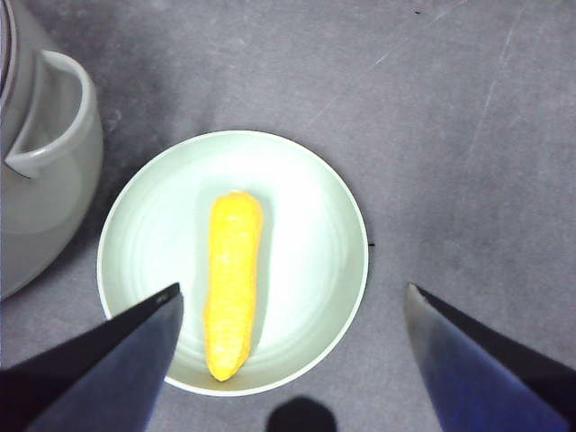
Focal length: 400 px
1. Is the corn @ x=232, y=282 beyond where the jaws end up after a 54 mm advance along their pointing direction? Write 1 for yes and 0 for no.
1
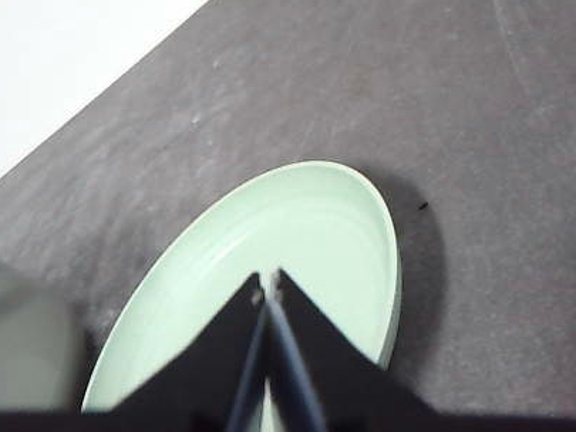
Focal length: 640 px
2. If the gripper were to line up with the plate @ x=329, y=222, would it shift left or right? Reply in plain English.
To reach the plate @ x=329, y=222, the hand has to go right.
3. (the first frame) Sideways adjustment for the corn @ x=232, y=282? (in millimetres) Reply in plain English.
The lateral move that lines the hand up with the corn @ x=232, y=282 is 44 mm to the left.
